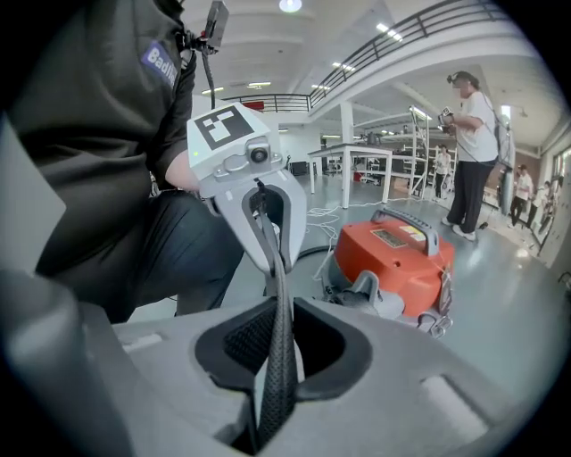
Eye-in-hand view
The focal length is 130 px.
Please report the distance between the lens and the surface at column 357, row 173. Maybe 300.7 cm.
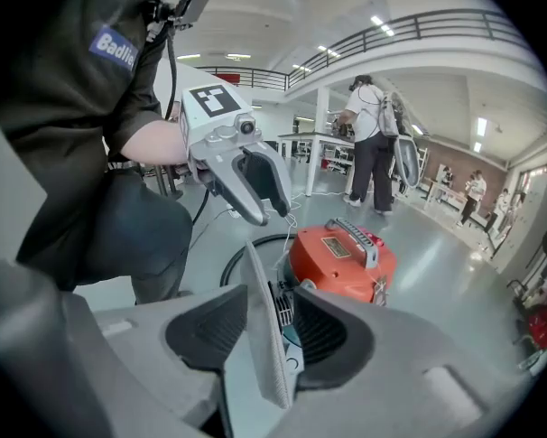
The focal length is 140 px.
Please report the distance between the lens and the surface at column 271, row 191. Maybe 18.1 cm.
